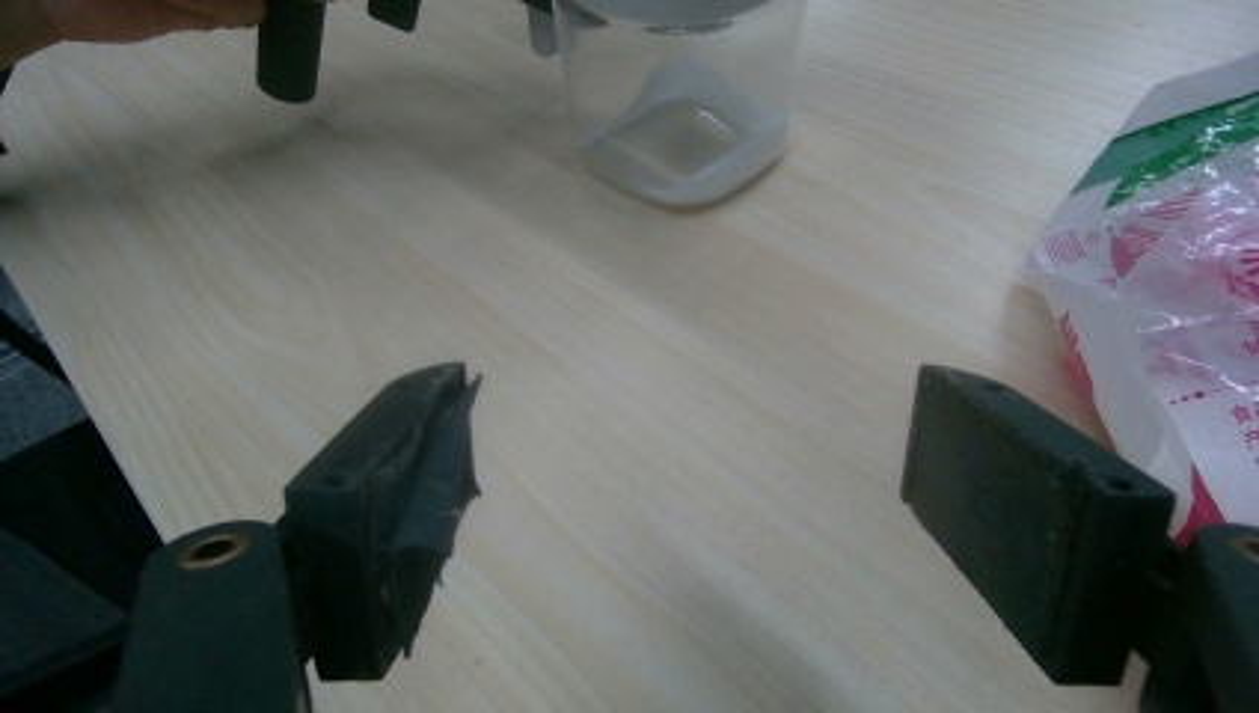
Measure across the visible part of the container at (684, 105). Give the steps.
Actual span ≈ 8.3 cm
Edges: (568, 105), (791, 105)
Apparent span = 791 − 568 = 223 px
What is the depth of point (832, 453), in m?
0.172
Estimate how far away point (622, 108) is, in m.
0.221
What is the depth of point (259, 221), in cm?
25.9
